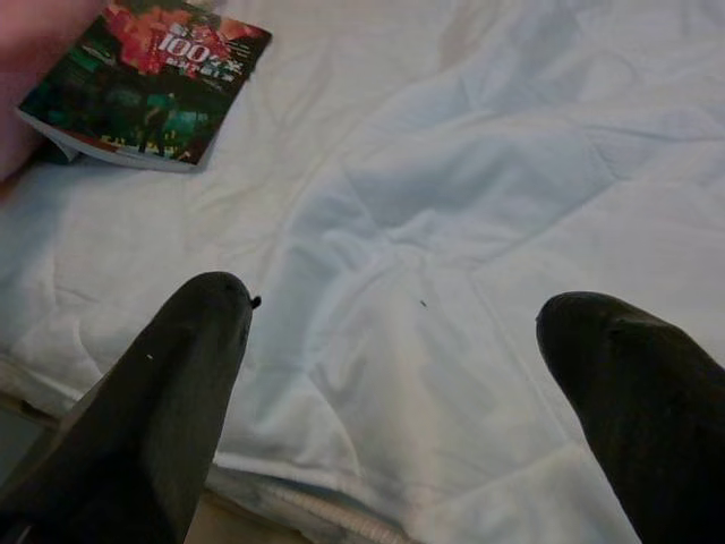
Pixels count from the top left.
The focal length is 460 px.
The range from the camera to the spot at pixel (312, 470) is 23.4 cm.
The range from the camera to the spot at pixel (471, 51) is 32.5 cm.
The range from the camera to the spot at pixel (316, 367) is 24.2 cm.
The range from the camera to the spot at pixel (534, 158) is 25.2 cm.
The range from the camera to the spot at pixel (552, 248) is 22.3 cm.
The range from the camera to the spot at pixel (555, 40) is 32.3 cm.
